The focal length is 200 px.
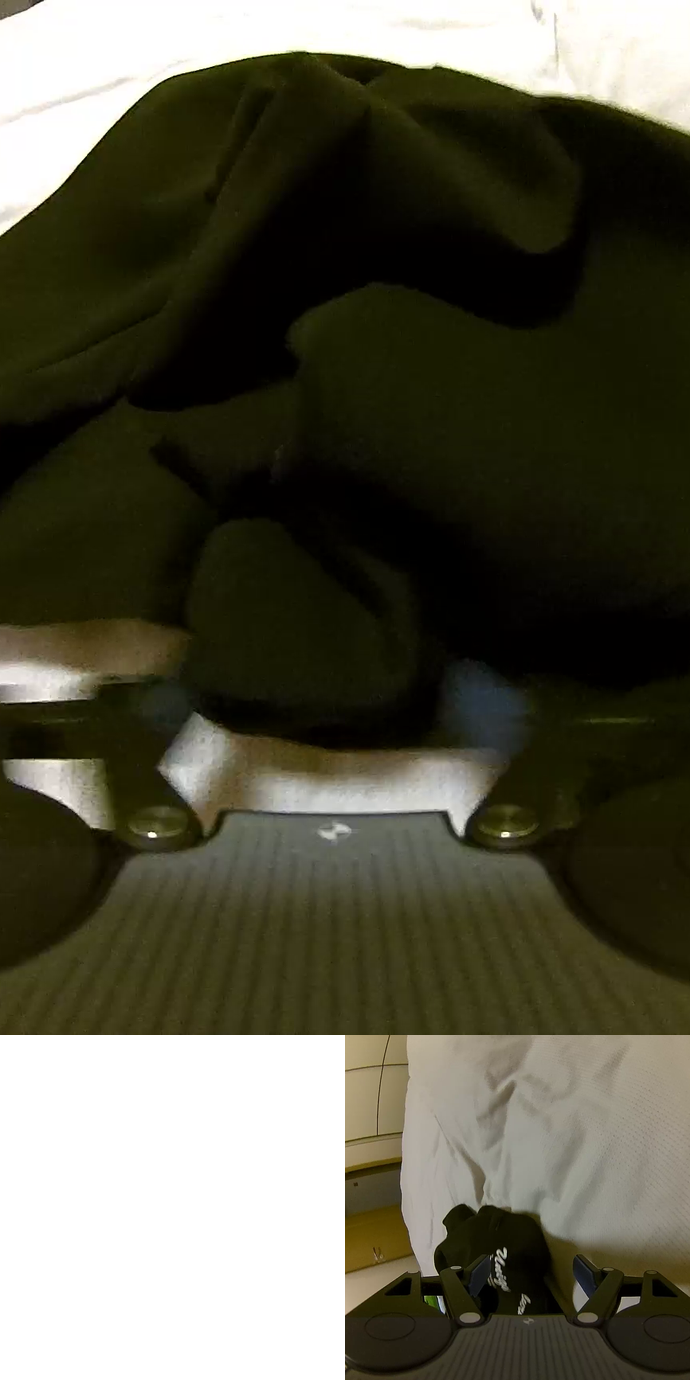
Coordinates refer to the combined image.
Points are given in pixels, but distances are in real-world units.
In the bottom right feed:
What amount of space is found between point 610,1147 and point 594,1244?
0.297 ft

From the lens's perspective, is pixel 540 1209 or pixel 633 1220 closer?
pixel 633 1220

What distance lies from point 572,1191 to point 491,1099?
0.17 m

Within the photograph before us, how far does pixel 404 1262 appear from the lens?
5.968 feet

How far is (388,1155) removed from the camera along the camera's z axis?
188.1 cm

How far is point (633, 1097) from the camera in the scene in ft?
0.39

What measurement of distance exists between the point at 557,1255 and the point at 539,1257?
0.083 ft

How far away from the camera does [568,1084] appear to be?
0.530 feet

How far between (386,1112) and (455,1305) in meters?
2.32

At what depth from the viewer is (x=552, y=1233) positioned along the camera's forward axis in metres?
0.22

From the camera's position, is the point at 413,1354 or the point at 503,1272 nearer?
the point at 413,1354

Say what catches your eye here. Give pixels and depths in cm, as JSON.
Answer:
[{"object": "lettered hem", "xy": [504, 1268], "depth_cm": 18.8}]

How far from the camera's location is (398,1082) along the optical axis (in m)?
1.45

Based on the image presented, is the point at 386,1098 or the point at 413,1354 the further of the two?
the point at 386,1098

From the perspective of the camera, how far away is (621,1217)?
147mm

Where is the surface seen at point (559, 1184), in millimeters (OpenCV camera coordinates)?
(43, -25, 199)

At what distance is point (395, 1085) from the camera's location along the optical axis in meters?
1.45

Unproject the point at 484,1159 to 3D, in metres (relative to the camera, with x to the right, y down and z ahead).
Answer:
(-0.054, -0.080, 0.317)
